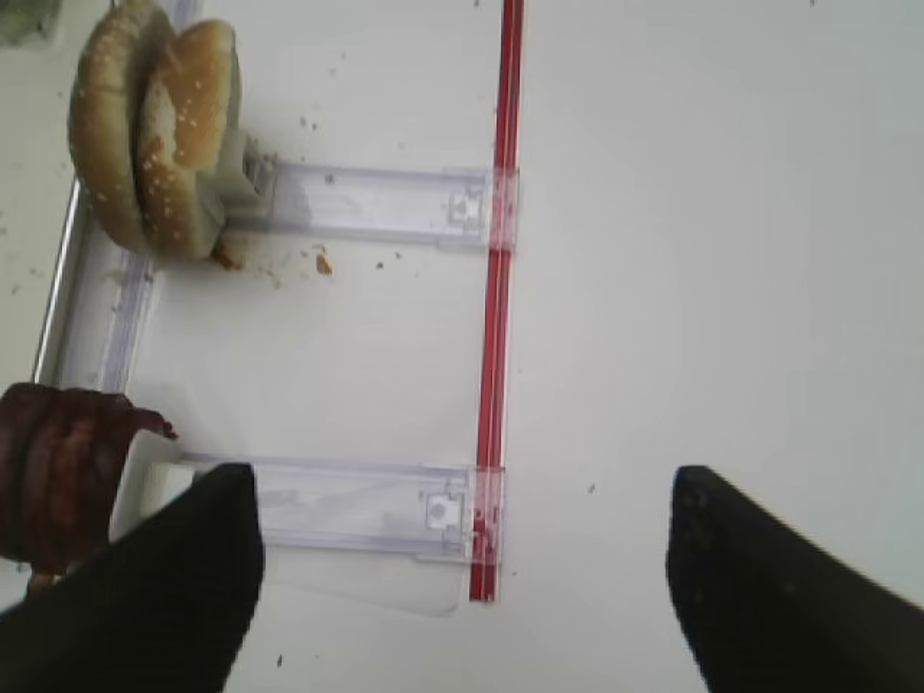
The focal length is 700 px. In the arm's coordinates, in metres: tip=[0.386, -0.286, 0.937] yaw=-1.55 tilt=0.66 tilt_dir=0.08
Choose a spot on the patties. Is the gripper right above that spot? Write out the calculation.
Patties: at (59, 478)
Going straight down, the gripper lands at: (479, 524)
Gap right in the image ~ -0.137 m
Gap up in the image ~ 0.014 m
Image right, in the arm's axes = (cos(yaw), sin(yaw)) = (cos(-1.55), sin(-1.55)) = (0.021, -1.000)
Image up, in the arm's axes = (-sin(yaw), cos(yaw)) = (1.000, 0.021)
Move = gap right * image right + gap up * image up = -0.137 * (0.021, -1.000) + 0.014 * (1.000, 0.021) = (0.011, 0.137) m
Goal = tip + move = (0.386, -0.286) + (0.011, 0.137) = (0.397, -0.149) m
Distance to move = sqrt(0.011**2 + 0.137**2) = 0.137 m
Lined up (within 0.02 m)? 0.137 >= 0.02, so no
